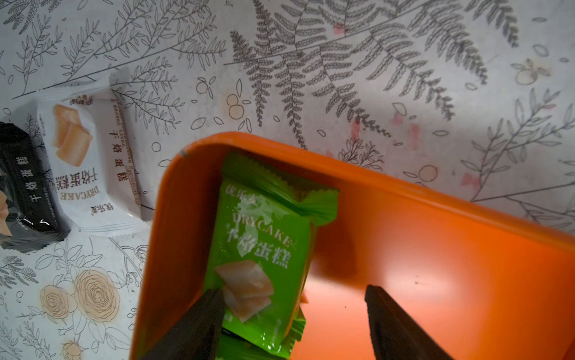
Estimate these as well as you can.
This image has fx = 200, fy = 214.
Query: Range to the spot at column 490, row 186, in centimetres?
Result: roughly 9.8 centimetres
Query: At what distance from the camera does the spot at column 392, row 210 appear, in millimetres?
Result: roughly 104 millimetres
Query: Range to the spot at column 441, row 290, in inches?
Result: roughly 4.1 inches
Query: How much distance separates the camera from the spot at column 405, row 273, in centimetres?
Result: roughly 10.7 centimetres
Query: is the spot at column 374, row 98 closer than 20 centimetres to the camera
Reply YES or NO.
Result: YES
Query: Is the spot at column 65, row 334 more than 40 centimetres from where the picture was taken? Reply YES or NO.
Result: NO
